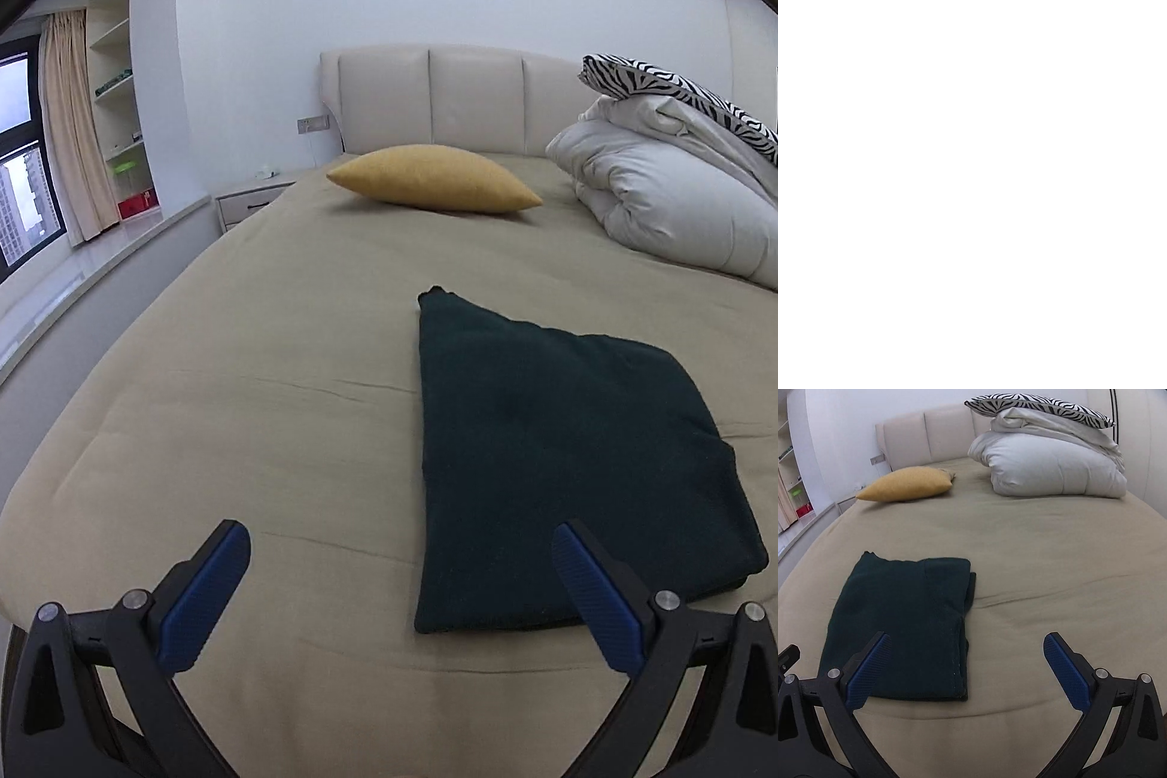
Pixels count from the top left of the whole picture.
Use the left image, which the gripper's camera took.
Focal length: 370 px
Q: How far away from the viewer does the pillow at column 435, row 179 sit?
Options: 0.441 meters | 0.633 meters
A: 0.633 meters
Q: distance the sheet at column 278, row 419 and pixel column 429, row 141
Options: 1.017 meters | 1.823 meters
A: 1.823 meters
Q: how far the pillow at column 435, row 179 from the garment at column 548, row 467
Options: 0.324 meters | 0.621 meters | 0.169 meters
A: 0.621 meters
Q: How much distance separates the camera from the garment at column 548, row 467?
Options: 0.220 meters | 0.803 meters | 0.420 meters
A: 0.220 meters
